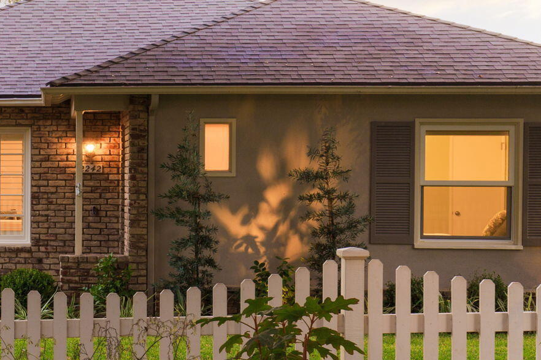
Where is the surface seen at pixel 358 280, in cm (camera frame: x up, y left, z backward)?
(-48, -42, -411)

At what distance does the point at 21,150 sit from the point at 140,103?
2795 millimetres

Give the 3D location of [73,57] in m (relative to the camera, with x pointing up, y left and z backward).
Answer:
(1.94, 3.13, -13.21)

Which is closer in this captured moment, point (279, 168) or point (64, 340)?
point (64, 340)

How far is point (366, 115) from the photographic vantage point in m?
11.1

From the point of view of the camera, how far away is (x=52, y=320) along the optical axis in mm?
4125

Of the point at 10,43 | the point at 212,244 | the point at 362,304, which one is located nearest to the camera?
the point at 362,304

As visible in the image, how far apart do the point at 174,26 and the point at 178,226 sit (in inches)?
182

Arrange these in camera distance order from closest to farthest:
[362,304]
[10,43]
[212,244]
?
[362,304] → [212,244] → [10,43]

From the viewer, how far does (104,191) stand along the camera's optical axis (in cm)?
1220

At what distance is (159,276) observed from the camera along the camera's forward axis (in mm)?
10820

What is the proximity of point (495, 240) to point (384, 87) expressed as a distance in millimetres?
2486

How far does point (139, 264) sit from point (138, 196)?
34.5 inches

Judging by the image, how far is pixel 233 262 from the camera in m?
10.9

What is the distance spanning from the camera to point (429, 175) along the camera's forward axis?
13.7 meters

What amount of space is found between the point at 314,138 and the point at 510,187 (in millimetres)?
2618

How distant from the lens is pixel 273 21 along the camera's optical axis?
41.1 feet

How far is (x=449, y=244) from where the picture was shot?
1108 cm

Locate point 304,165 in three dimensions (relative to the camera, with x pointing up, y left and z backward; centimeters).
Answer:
(19, -43, -1101)

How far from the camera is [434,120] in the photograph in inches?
437

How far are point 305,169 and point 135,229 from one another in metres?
2.33

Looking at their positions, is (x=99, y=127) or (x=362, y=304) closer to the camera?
(x=362, y=304)

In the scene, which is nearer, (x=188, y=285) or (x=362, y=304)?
(x=362, y=304)
